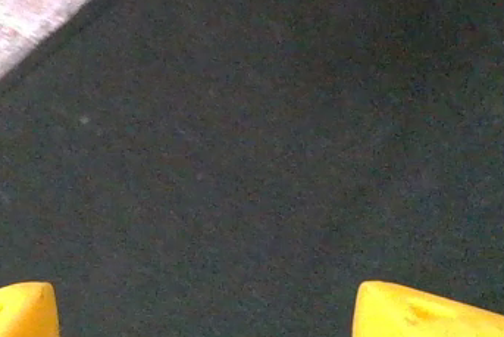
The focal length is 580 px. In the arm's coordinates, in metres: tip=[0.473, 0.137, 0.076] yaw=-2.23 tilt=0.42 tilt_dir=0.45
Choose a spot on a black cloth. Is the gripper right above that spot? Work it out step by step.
Black cloth: pixel (329, 90)
Spot straight below the gripper: (283, 183)
Offset right in the picture ≈ 0.009 m
Offset up in the picture ≈ 0.025 m
Picture right, in the arm's axes = (cos(yaw), sin(yaw)) = (cos(-2.23), sin(-2.23)) = (-0.612, -0.790)
Picture up, in the arm's axes = (-sin(yaw), cos(yaw)) = (0.790, -0.612)
Move = offset right × picture right + offset up × picture up = 0.009 × (-0.612, -0.790) + 0.025 × (0.790, -0.612) = (0.014, -0.022) m
Target = tip + move = (0.473, 0.137) + (0.014, -0.022) = (0.487, 0.115) m
Length of the move = √(0.014² + (-0.022)²) = 0.026 m
Lined up (within 0.02 m)? 0.026 ≥ 0.02, so no
